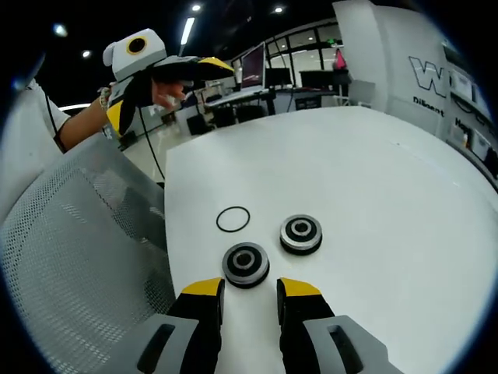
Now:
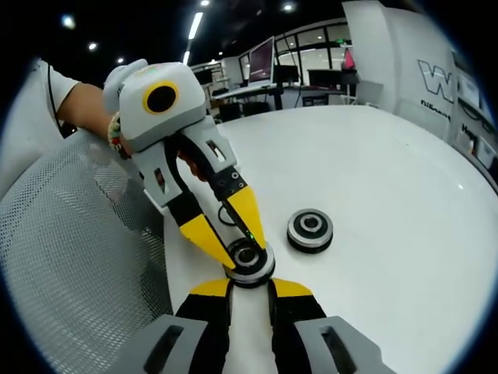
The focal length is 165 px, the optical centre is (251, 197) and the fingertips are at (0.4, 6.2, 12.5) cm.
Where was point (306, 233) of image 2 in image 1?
[296, 237]
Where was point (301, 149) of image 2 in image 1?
[294, 154]
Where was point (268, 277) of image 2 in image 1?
[264, 278]
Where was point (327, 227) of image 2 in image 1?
[316, 231]
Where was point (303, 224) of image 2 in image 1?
[294, 228]
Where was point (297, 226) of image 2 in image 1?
[289, 231]
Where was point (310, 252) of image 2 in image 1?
[300, 254]
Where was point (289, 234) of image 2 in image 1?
[281, 239]
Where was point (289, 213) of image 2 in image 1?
[281, 219]
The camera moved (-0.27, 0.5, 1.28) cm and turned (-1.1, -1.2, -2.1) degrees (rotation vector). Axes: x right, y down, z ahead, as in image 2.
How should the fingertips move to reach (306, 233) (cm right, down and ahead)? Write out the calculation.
Same point in image 1: (296, 237)
Lens distortion: small
Without the rotation = (296, 237) rotated by (1.1, 1.2, 2.1) degrees = (298, 236)
Disparity in x = 298 - 306 = -8 px, too small to triangulate
Depth by eye ≈ 13.2 cm
Right of the camera ≈ 4.7 cm
Down from the camera ≈ 3.1 cm
Offset = (right, down, depth) - fingertips = (4.7, 3.1, 13.2) - (0.4, 6.2, 12.5) = (4.3, -3.1, 0.7) cm
Between the fingers? no
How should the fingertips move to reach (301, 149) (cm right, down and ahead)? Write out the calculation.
Same point in image 1: (294, 154)
Lens distortion: small
Without the rotation = (294, 154) rotated by (1.1, 1.2, 2.1) degrees = (300, 152)
Disparity in y = 152 - 149 = 3 px, too small to triangulate
Depth by eye ≈ 30.0 cm
Right of the camera ≈ 9.8 cm
Down from the camera ≈ -9.3 cm
Offset = (right, down, depth) - fingertips = (9.8, -9.3, 30.0) - (0.4, 6.2, 12.5) = (9.4, -15.5, 17.5) cm
Between the fingers? no
